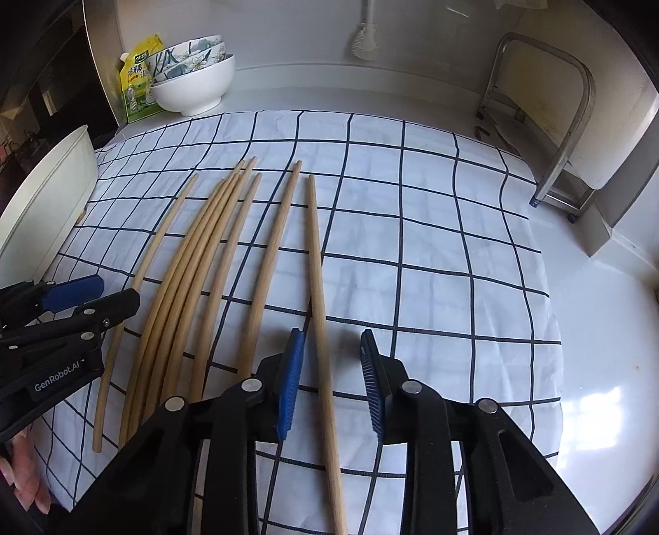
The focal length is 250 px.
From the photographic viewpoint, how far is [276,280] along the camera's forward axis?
146mm

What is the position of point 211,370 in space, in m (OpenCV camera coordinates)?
(-0.064, 0.048, 0.119)

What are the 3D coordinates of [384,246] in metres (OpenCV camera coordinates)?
(0.034, -0.022, 0.157)

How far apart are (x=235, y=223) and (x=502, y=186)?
222 millimetres

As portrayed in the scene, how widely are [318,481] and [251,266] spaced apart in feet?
0.42

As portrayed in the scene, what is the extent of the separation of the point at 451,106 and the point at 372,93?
129 millimetres

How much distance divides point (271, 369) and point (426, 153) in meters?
0.20

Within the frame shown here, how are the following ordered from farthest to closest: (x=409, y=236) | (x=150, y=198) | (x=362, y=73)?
1. (x=362, y=73)
2. (x=150, y=198)
3. (x=409, y=236)

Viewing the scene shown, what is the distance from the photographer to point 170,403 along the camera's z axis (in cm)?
6.2

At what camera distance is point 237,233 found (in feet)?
0.52

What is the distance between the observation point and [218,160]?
207 millimetres

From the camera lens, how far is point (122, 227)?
0.17 m

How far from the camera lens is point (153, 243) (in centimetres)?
15.8

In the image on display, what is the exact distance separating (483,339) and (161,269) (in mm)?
214

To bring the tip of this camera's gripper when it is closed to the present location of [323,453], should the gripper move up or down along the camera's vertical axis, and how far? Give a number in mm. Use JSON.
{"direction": "down", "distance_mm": 46}

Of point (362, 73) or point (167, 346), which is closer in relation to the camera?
point (167, 346)

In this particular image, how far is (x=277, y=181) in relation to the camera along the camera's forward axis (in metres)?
0.19

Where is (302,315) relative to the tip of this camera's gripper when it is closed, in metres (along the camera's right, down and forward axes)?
(-0.017, -0.018, 0.007)

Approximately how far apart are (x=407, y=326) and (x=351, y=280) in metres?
0.04

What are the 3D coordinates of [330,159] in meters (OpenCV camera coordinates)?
(0.000, -0.105, 0.201)

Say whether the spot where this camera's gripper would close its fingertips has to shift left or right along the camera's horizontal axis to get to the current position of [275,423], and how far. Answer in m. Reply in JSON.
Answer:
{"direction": "left", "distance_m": 0.018}

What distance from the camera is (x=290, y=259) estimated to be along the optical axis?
6.03 inches

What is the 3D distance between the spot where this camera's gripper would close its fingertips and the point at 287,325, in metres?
0.03

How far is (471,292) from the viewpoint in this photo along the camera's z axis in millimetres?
140

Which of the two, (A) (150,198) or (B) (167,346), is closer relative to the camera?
(B) (167,346)

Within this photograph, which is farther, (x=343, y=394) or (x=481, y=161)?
(x=481, y=161)

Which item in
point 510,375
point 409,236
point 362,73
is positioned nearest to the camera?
point 510,375
